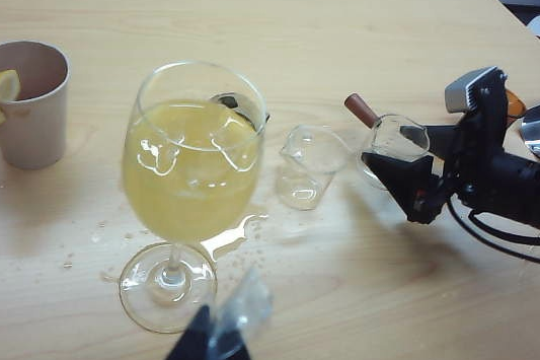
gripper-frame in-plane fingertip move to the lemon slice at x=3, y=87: Left: 6.9 in, down: 1.9 in.
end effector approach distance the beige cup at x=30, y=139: 10.5 in.
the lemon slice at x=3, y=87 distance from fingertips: 12.0 in.
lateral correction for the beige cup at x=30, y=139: Left.
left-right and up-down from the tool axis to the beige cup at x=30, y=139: Left: 7.1 in, down: 4.1 in.
